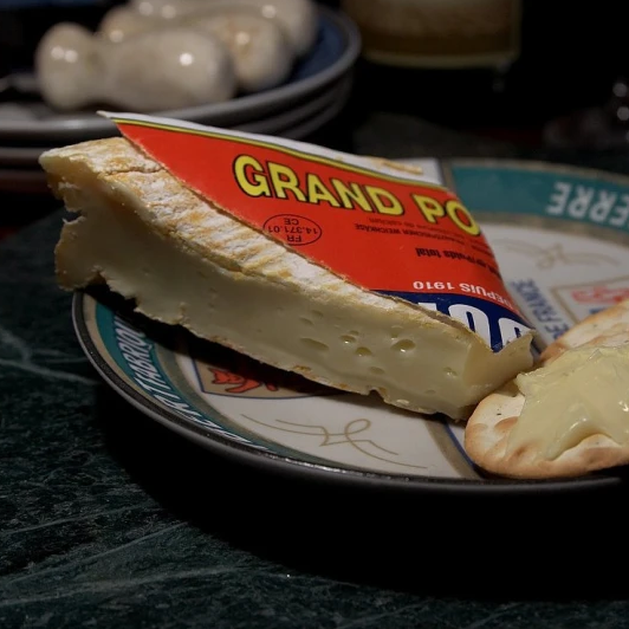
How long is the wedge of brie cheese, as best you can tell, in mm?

About 118 millimetres

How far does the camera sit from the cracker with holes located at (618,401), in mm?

About 306 millimetres

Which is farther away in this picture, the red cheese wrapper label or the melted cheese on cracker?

The red cheese wrapper label

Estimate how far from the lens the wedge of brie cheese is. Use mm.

About 351 millimetres

